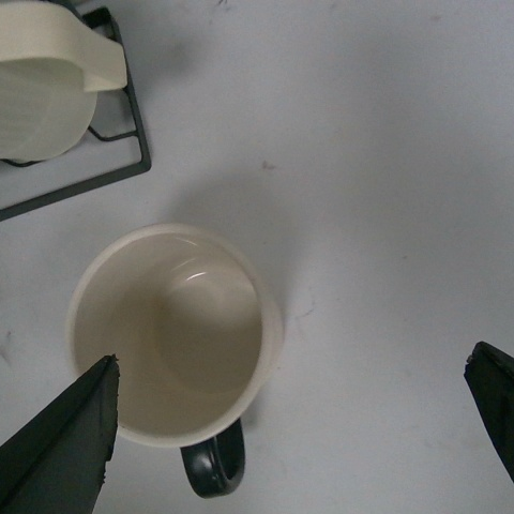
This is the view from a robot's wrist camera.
What's the range from the camera to the cup at (174, 331)? ~26.6 centimeters
Looking at the picture, what's the actual width of the cup at (174, 331)? ~9.2 centimeters
